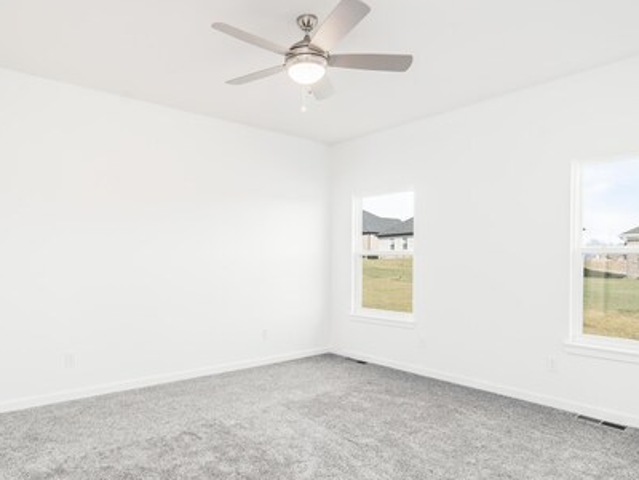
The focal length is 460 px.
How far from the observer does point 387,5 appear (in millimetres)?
2742

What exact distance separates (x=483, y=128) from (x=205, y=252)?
9.66 ft

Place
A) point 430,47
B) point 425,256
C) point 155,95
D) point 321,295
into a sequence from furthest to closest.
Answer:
1. point 321,295
2. point 425,256
3. point 155,95
4. point 430,47

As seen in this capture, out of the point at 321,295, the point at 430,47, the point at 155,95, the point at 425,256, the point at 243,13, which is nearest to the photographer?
the point at 243,13

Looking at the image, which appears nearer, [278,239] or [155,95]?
[155,95]

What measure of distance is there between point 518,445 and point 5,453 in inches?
128

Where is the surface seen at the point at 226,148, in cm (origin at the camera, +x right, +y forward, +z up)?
(-102, 487, 99)

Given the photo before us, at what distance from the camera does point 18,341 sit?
3395 millimetres

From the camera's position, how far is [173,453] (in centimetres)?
274

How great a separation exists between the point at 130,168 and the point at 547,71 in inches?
141

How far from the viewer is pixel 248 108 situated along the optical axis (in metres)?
4.47

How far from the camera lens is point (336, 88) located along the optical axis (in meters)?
4.01

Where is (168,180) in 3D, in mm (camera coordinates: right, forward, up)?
(-1495, 4377, 588)

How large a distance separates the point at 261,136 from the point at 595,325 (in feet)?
12.0

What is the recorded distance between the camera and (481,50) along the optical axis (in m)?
3.39

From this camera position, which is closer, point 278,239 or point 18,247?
point 18,247

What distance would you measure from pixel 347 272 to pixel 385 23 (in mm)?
3280

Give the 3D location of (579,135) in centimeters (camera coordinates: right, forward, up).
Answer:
(203, 388, 83)

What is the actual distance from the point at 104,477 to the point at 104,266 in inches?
78.7

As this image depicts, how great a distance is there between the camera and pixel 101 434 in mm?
2983

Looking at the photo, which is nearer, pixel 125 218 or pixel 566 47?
pixel 566 47

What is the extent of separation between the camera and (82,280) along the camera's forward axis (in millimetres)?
3777

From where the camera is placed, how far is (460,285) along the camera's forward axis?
461 cm
